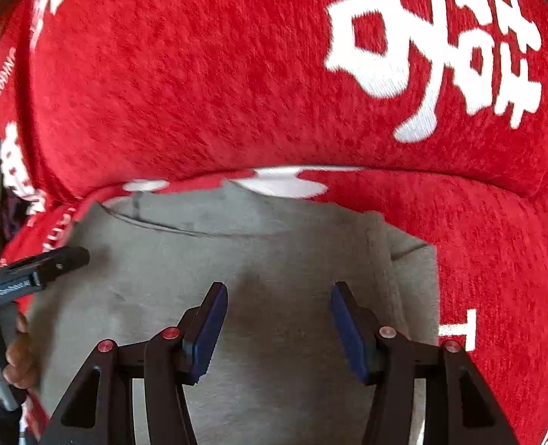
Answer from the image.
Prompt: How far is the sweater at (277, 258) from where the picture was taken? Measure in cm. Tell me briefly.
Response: Maybe 15.4 cm.

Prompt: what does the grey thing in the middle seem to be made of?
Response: soft fabric

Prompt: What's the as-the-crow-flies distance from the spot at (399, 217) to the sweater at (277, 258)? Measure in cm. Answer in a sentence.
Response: They're about 10.4 cm apart.

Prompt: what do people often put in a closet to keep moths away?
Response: cedar blocks or mothballs

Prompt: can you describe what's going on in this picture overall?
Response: a grey piece of cloth, maybe a garment, is laid out on a red seat with white patterns. black gripper fingers reach in from the bottom, and part of another black device shows at the left edge. a puffy red section with white shapes runs along the top.

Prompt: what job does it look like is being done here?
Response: folding or handling a piece of cloth

